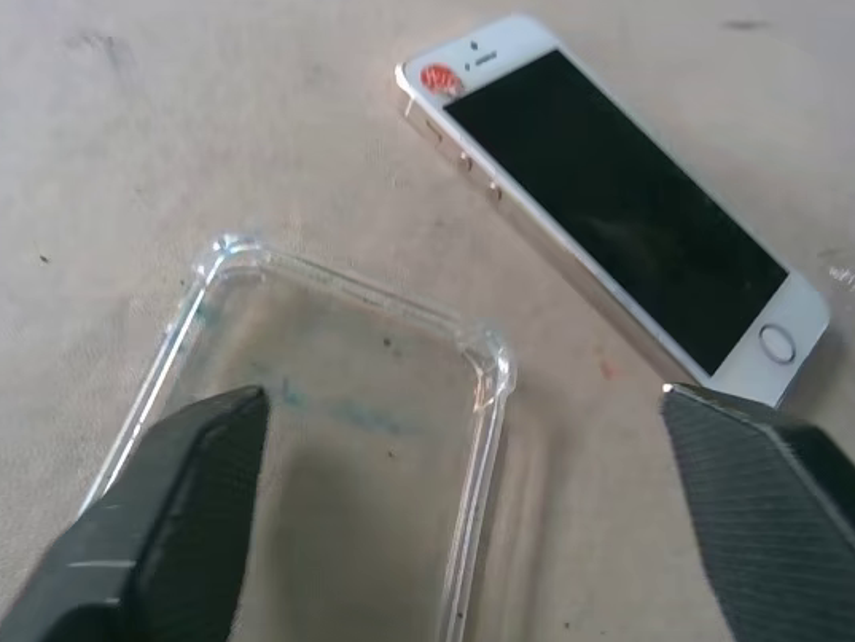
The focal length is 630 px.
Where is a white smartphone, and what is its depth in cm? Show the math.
Location: (502, 97)
Opposite edges: (442, 45), (790, 382)
Span in the image = sqrt((790 - 442)^2 + (382 - 45)^2) = 484 px
Actual span: about 12.9 cm
Distance = focal length * actual span / span in the image = 630 * 12.9 / 484 = 16.8 cm
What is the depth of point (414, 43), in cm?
17.6
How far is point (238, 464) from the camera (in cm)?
8.5
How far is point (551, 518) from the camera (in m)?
0.124
